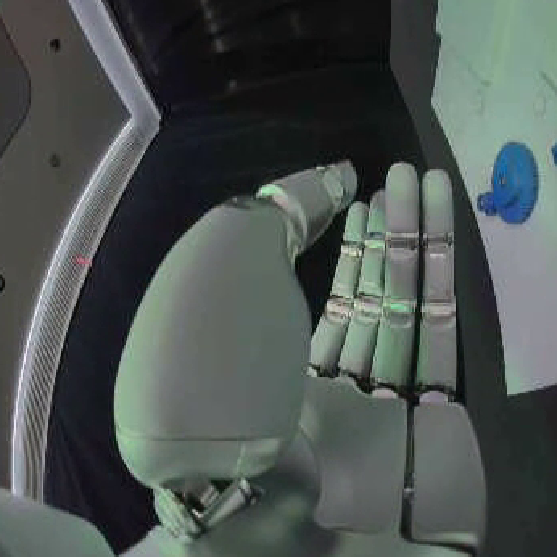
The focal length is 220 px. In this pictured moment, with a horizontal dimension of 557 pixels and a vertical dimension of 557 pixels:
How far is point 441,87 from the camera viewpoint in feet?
0.866

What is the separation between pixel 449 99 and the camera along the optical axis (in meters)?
0.242

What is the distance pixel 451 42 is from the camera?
188 millimetres

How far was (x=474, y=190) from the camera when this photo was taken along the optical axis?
0.215 m

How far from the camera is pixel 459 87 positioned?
0.663 ft

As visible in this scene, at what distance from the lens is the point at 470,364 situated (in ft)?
0.793

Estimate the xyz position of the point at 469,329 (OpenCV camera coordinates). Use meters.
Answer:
(0.285, 0.070, 0.254)

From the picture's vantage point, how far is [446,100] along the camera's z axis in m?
0.256

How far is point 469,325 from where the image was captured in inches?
10.06

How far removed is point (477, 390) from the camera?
218 mm
